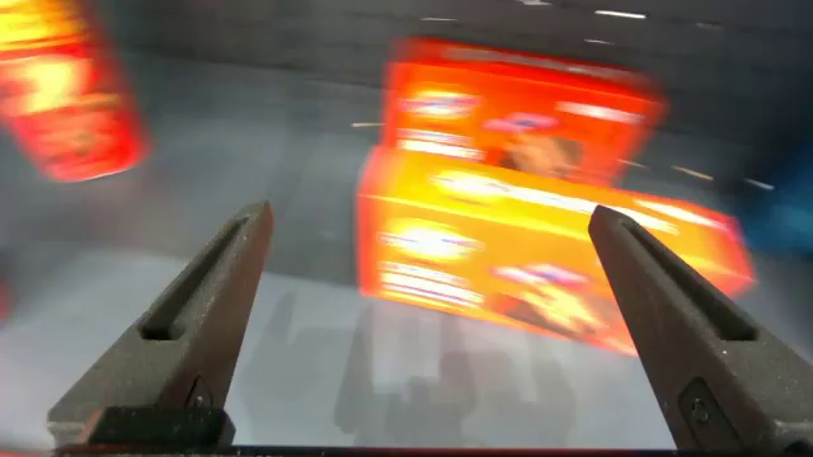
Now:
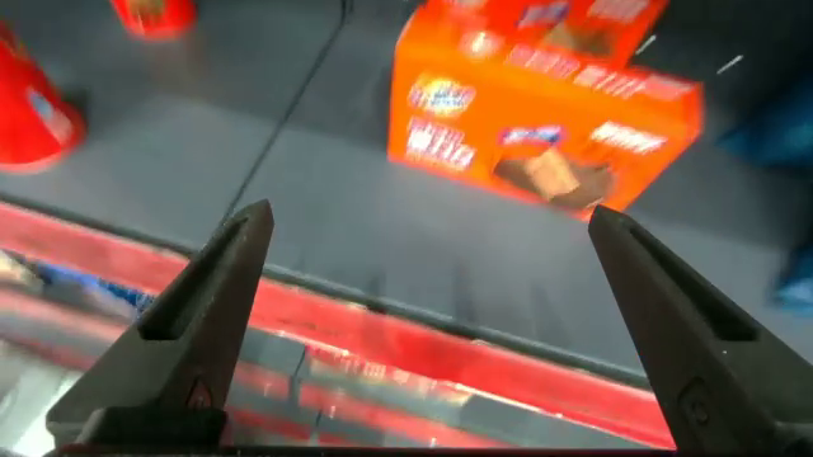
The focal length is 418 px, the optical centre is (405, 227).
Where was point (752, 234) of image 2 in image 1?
hidden
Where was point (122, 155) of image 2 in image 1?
[49, 333]
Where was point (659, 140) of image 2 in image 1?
hidden
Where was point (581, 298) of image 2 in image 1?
hidden
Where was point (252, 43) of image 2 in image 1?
[208, 178]
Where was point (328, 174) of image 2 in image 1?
[303, 328]
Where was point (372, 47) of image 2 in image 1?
[340, 169]
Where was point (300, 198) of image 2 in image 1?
[272, 364]
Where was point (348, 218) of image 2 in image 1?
[332, 384]
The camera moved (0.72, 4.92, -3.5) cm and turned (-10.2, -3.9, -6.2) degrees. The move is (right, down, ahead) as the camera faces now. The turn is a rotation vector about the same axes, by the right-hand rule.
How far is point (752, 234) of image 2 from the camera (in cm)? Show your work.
Same point in image 1: hidden, so can't triangulate
Depth ≈ 31.1 cm
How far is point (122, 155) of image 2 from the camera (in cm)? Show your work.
Same point in image 1: (49, 333)
Lens distortion: small
With the camera's turn undone = (49, 333) rotated by (10.2, 3.9, 6.2) degrees = (97, 219)
Shift in y = 219 - 155 = 64 px
Pixels from centre = 219 - 227 = -8 px
Depth = (focal length · move down - pixels from centre · move ahead) / shift = (418 · 4.92 - (-8) · (-3.5)) / 64 = (2056.56 - 28) / 64 = 2028.56 / 64 = 31.7 cm
